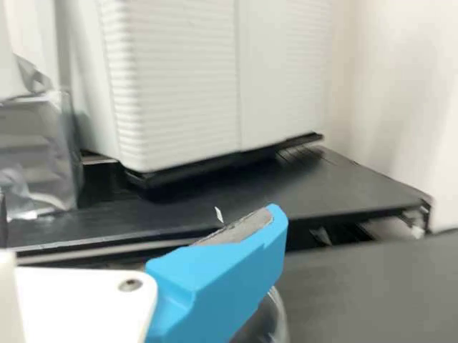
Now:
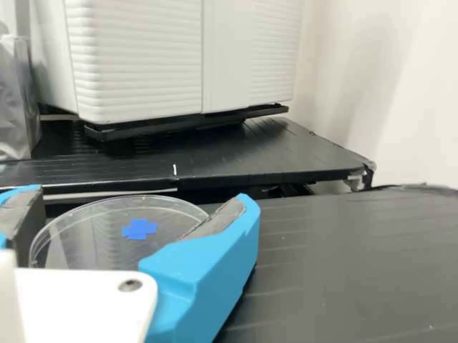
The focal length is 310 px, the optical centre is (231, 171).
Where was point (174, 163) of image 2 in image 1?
[217, 207]
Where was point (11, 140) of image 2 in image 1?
[58, 192]
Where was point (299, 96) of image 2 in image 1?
[335, 123]
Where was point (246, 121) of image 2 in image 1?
[281, 152]
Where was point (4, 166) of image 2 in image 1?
[52, 219]
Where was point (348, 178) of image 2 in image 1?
[404, 214]
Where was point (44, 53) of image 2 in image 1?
[85, 102]
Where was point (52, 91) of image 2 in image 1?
[94, 138]
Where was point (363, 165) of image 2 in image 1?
[420, 200]
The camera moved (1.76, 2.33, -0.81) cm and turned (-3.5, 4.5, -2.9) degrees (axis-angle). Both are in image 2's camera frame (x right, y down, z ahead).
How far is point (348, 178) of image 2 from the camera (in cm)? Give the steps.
Match in image 1: (404, 214)
Lens distortion: small
Corrected for the turn = (404, 214) rotated by (3.5, -4.5, 2.9) degrees = (370, 201)
Disparity in y = 201 - 178 = 23 px
Pixels from centre = 201 - 171 = 30 px
Depth = (focal length * move down - pixels from centre * move ahead) / disparity = (310 * 2.33 - 30 * (-0.81)) / 23 = (722.3 - (-24.3)) / 23 = 746.6 / 23 = 32.5 cm
